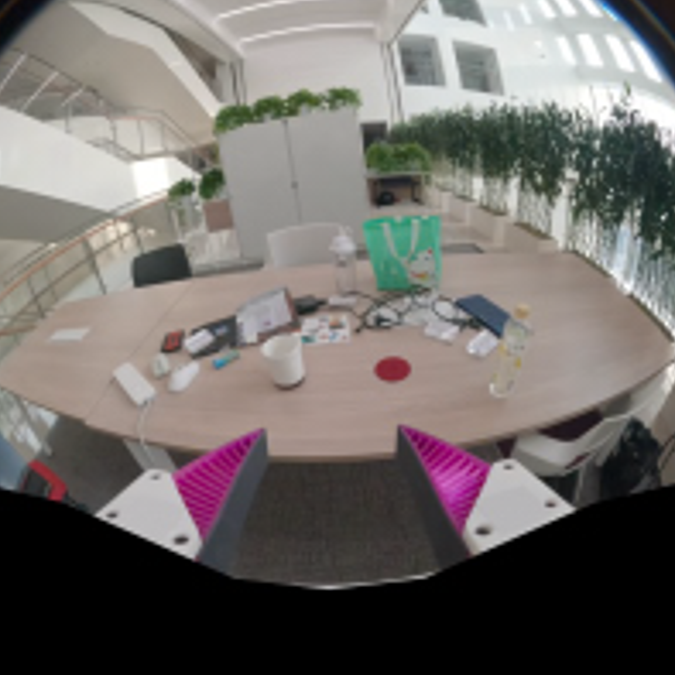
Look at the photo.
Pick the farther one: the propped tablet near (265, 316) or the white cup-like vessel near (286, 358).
The propped tablet.
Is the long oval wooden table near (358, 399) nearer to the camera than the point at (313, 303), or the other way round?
The long oval wooden table near (358, 399).
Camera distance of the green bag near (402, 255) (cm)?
Approximately 98.3 centimetres.
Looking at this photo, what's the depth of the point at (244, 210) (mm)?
Approximately 3097 millimetres.
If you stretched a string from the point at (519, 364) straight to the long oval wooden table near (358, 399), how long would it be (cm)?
Approximately 36.7 centimetres.
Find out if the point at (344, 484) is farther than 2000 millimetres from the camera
No.
